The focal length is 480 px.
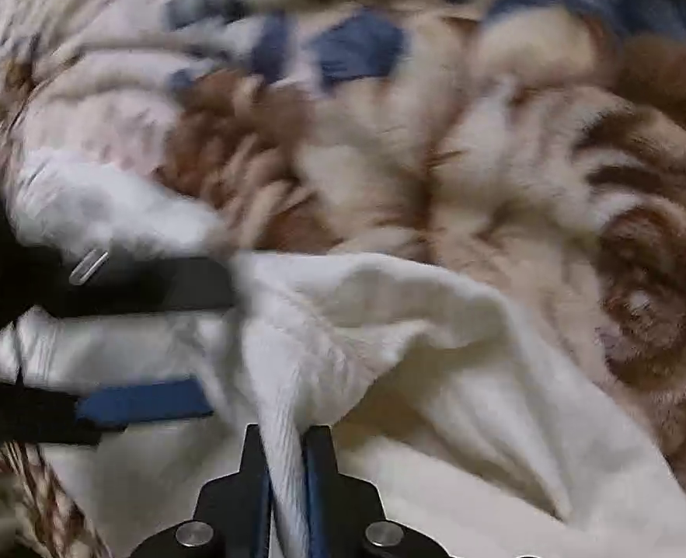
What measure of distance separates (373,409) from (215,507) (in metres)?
0.078

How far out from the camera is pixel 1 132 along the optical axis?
459 mm

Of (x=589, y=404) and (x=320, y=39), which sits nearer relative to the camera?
(x=589, y=404)

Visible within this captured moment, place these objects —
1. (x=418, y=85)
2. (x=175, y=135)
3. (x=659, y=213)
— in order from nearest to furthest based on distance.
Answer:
(x=659, y=213), (x=418, y=85), (x=175, y=135)

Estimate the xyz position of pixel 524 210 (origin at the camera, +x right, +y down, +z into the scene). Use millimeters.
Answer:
(56, -22, 140)

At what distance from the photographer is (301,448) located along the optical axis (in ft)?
0.358

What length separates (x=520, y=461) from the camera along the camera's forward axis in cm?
13.1

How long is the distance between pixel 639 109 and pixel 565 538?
0.419 feet

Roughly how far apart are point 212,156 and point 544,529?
0.681 ft

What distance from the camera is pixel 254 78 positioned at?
0.204m

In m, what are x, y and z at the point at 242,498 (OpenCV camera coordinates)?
(-0.020, 0.045, 0.089)

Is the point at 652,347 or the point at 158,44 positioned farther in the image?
the point at 158,44

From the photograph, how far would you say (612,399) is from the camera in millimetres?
123

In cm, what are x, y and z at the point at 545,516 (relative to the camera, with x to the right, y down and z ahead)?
(6.4, 7.0, 12.5)

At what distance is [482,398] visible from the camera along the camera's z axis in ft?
0.453

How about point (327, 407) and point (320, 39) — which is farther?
point (320, 39)

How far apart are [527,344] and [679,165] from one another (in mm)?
70

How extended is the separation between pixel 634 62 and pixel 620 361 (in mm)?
89

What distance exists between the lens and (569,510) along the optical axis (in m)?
0.122

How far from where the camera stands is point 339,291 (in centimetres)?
13.9

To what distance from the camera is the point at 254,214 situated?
0.205 metres

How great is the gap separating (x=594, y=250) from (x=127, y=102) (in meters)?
0.269

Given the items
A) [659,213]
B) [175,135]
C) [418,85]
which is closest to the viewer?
[659,213]
